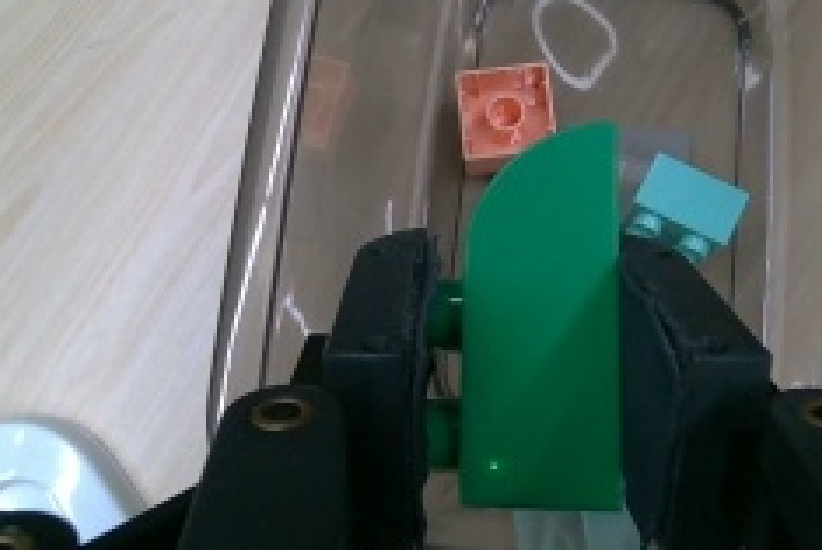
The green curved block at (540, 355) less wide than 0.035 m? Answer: yes
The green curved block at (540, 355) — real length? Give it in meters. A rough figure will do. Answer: 0.05 m
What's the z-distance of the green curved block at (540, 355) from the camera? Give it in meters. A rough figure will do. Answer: 0.09 m
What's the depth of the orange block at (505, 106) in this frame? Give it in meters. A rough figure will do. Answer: 0.26 m
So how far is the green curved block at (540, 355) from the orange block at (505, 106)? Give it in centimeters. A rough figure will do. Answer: 18 cm
